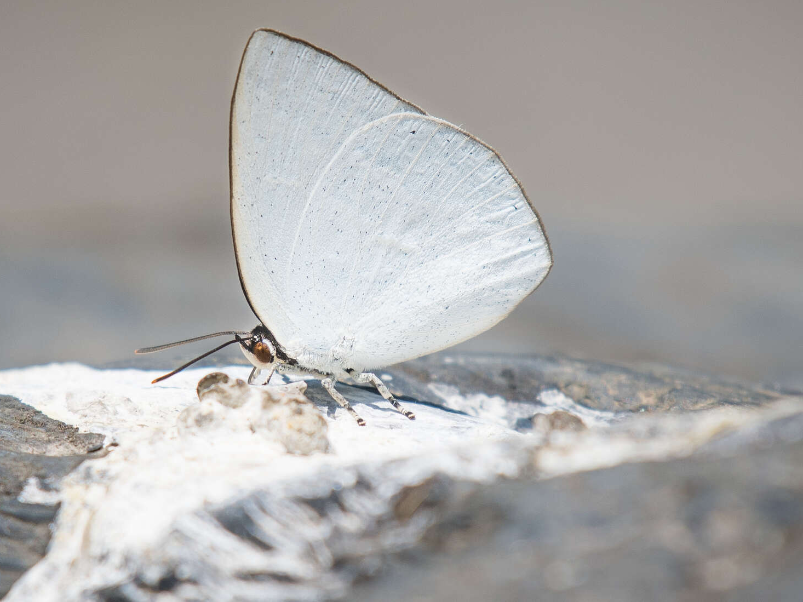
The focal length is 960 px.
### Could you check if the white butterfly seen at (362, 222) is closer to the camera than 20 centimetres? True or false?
true

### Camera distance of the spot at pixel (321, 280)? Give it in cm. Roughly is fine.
7 centimetres

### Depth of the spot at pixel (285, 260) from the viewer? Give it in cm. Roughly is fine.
7 centimetres

